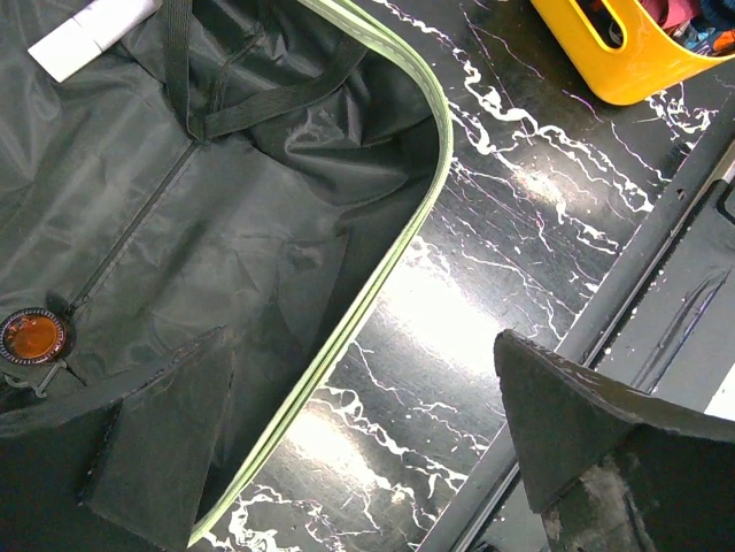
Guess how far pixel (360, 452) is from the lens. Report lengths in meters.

About 0.414 m.

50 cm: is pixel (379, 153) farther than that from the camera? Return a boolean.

False

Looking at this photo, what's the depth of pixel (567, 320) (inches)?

About 17.4 in.

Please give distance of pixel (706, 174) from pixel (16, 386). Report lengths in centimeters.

About 69.3 cm.

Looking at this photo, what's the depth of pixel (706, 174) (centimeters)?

About 47.7 cm.

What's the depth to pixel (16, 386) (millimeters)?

About 364 mm.

